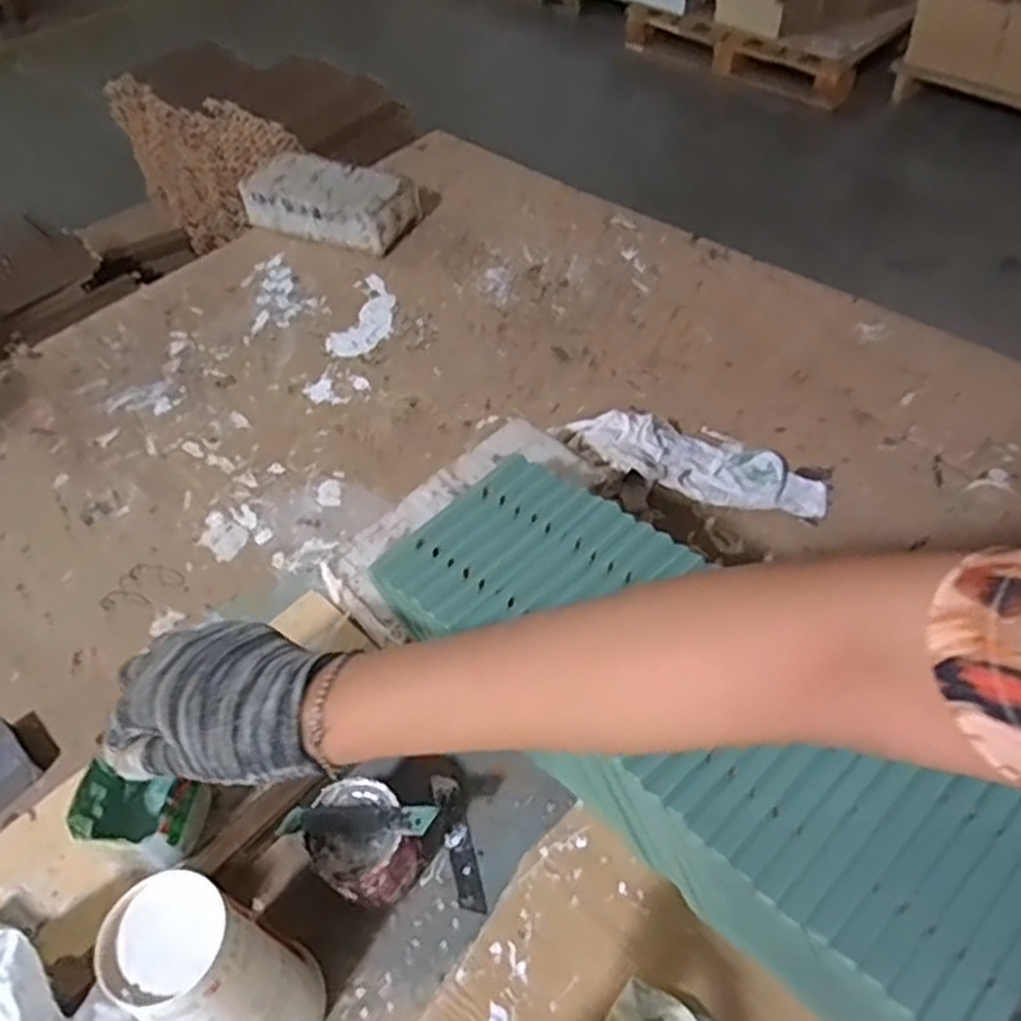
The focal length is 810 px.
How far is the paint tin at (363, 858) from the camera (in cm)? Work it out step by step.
Endpoints: (365, 777), (365, 907)
Actual size ≈ 8.6 cm
Apparent size = 907 - 777 = 130 px
Distance from the camera = focal length * actual size / apparent size = 810 * 8.6 / 130 = 53.6 cm
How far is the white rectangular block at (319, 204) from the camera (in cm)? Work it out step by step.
Endpoints: (241, 181), (415, 221)
Actual size ≈ 23.3 cm
Apparent size = sqrt((415 - 241)^2 + (221 - 181)^2) = 179 px
Distance from the camera = focal length * actual size / apparent size = 810 * 23.3 / 179 = 105.4 cm
